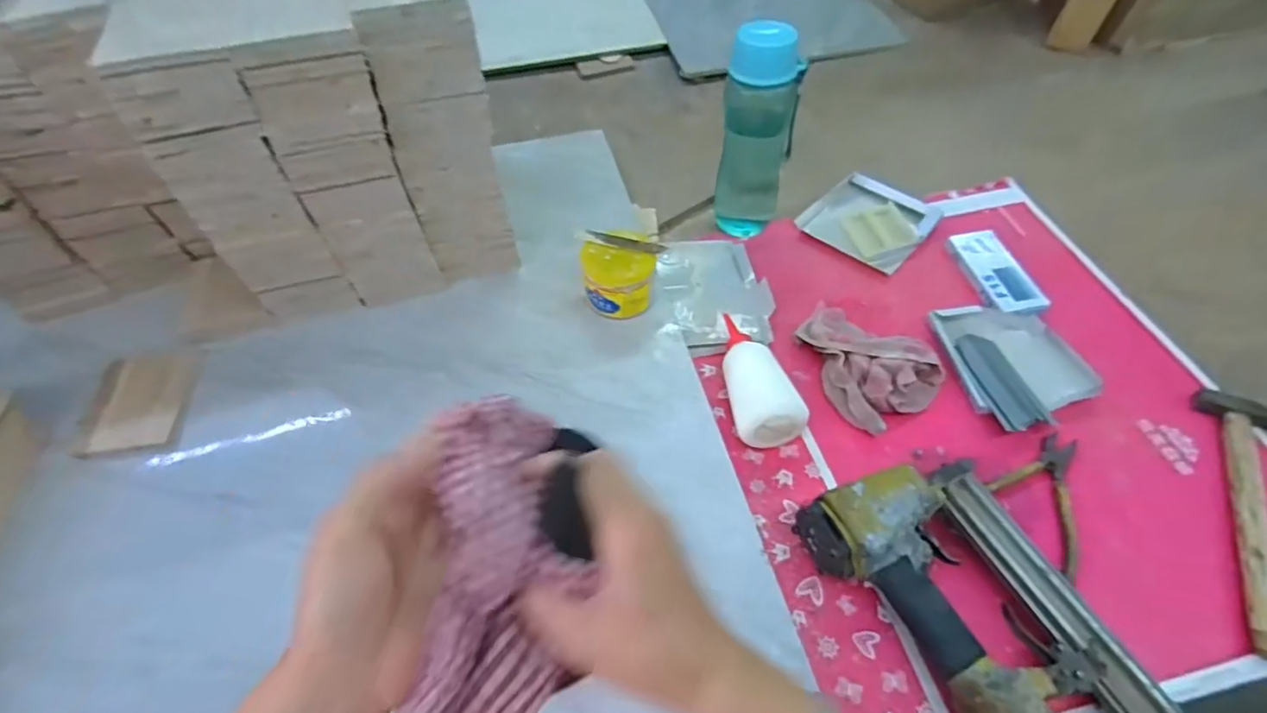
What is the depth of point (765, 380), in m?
0.548
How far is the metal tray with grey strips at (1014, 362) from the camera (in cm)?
59.1
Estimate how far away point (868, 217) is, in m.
0.712
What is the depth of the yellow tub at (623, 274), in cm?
61.7
